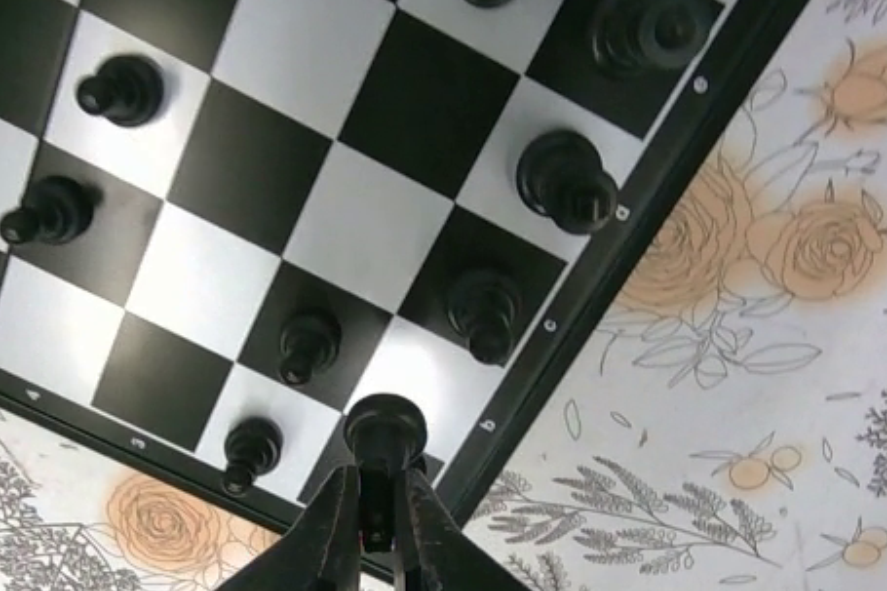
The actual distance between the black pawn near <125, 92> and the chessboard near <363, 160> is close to 0.055 m.
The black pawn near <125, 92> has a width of 0.015 m.
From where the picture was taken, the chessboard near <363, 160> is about 0.180 m away.
